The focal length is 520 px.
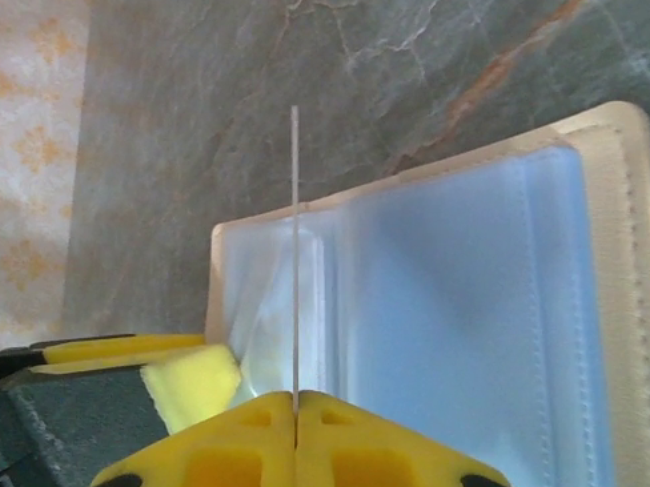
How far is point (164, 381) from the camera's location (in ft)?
0.495

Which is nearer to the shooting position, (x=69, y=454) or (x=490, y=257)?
(x=490, y=257)

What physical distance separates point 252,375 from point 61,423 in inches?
2.29

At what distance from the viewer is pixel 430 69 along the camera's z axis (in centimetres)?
13.5

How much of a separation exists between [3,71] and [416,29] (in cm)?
63.2

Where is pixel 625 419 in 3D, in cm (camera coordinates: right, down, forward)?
(4.7, 2.8, 8.5)

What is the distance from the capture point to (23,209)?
23.69 inches

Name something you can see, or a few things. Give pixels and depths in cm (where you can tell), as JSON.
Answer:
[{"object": "thin credit card", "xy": [296, 241]}, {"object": "open beige wallet", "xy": [614, 308], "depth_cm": 8.7}]

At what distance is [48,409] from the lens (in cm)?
13.8

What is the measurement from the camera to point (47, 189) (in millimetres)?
618

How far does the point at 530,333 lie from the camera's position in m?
0.098

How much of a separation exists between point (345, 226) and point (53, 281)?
1.911ft

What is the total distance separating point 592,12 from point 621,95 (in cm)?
1.9

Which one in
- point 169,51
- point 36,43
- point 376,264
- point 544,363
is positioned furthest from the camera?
point 36,43

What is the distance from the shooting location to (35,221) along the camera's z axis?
0.608 m

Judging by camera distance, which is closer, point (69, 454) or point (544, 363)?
point (544, 363)

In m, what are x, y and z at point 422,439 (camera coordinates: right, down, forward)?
(0.014, 0.028, 0.075)

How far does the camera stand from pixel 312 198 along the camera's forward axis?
0.570 ft
